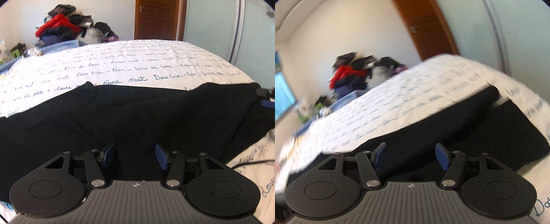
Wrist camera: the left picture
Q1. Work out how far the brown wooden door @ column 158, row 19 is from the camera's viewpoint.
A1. About 186.6 centimeters

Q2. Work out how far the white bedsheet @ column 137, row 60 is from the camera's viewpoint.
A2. About 37.3 centimeters

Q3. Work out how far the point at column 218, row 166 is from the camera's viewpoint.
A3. About 7.2 centimeters

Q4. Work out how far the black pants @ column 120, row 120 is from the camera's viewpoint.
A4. About 18.0 centimeters

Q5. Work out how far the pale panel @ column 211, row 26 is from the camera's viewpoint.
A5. About 76.8 centimeters

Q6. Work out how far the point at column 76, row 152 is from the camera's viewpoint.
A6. About 14.1 centimeters

